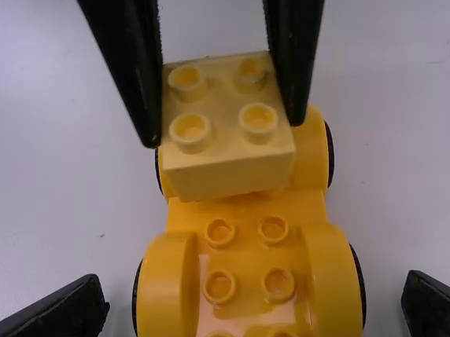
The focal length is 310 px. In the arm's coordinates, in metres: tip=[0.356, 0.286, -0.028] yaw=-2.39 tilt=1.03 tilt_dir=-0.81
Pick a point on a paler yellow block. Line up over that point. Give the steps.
Paler yellow block: pixel (228, 144)
Going straight down, the gripper lands at: (253, 291)
Error right in the picture ≈ -0.005 m
Error up in the picture ≈ 0.025 m
Picture right, in the arm's axes = (cos(yaw), sin(yaw)) = (cos(-2.39), sin(-2.39)) = (-0.731, -0.683)
Picture up, in the arm's axes = (-sin(yaw), cos(yaw)) = (0.683, -0.731)
Move = error right × picture right + error up × picture up = -0.005 × (-0.731, -0.683) + 0.025 × (0.683, -0.731) = (0.021, -0.015) m
Goal = tip + move = (0.356, 0.286) + (0.021, -0.015) = (0.377, 0.271) m
Length of the move = √(0.021² + (-0.015)²) = 0.026 m
Lined up before the move (within 0.02 m)? 0.026 ≥ 0.02, so no
